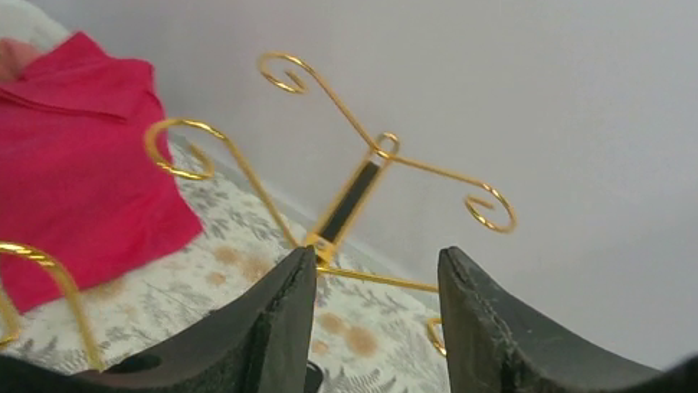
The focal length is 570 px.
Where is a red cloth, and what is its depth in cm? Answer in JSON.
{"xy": [76, 190], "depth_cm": 53.7}
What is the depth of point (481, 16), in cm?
58.2
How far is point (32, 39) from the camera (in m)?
0.661
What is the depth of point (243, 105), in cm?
73.2
